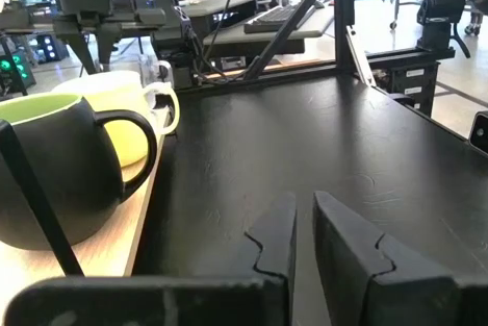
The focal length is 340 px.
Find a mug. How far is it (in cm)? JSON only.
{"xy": [66, 147], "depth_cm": 23.8}
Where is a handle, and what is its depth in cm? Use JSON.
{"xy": [107, 116], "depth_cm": 27.1}
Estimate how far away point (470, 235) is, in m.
0.306
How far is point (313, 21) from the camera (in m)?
0.999
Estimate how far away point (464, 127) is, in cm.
231.3
